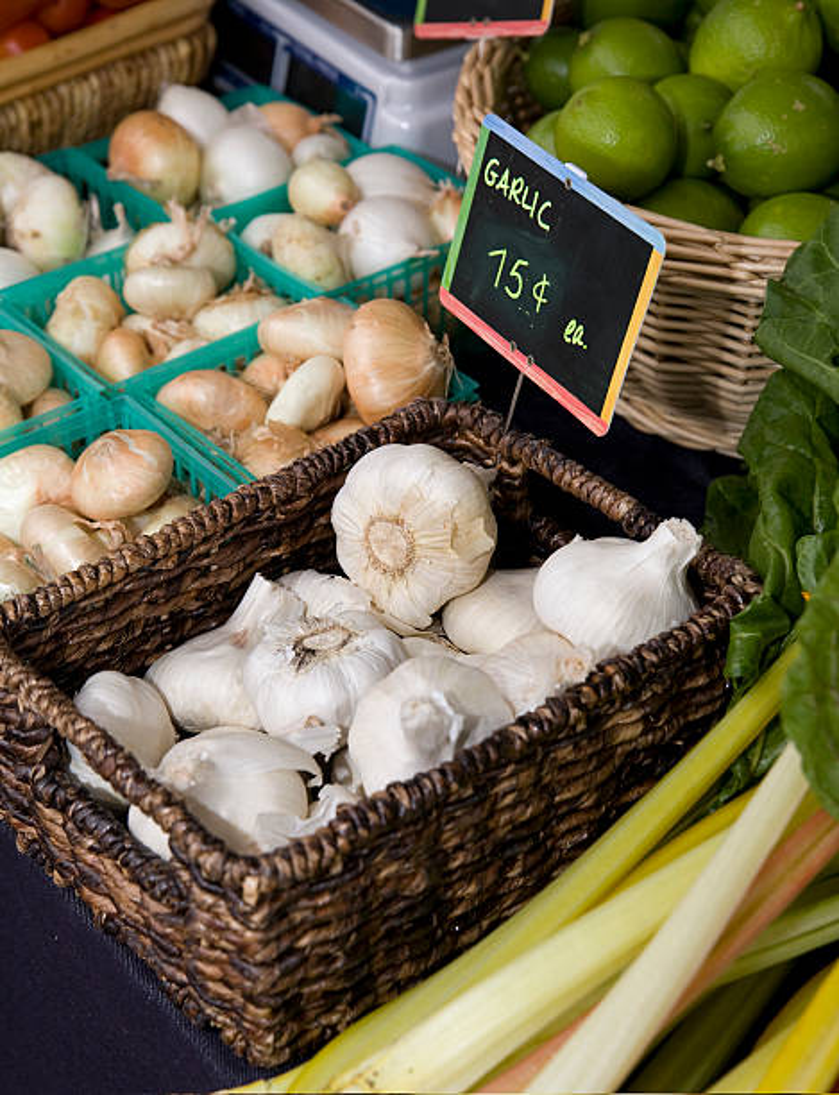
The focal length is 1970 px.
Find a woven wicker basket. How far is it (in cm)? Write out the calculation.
Pixel: (687, 296)
Edge pixels: (476, 45), (748, 414)
Apparent size = sqrt((748 - 476)^2 + (414 - 45)^2) = 458 px
Real size: about 19.7 cm
Depth = focal length * real size / apparent size = 1970 * 19.7 / 458 = 84.7 cm
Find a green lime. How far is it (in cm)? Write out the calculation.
Pixel: (618, 135)
Edge pixels: (571, 97), (668, 174)
Apparent size = sqrt((668 - 571)^2 + (174 - 97)^2) = 124 px
Real size: about 5.2 cm
Depth = focal length * real size / apparent size = 1970 * 5.2 / 124 = 82.6 cm
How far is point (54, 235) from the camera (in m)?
0.976
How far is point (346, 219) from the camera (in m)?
0.970
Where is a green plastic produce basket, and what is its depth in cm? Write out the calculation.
Pixel: (229, 364)
Edge pixels: (133, 396), (476, 385)
Apparent size = sqrt((476 - 133)^2 + (396 - 385)^2) = 343 px
Real size: about 15.3 cm
Depth = focal length * real size / apparent size = 1970 * 15.3 / 343 = 87.9 cm
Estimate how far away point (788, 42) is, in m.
0.856
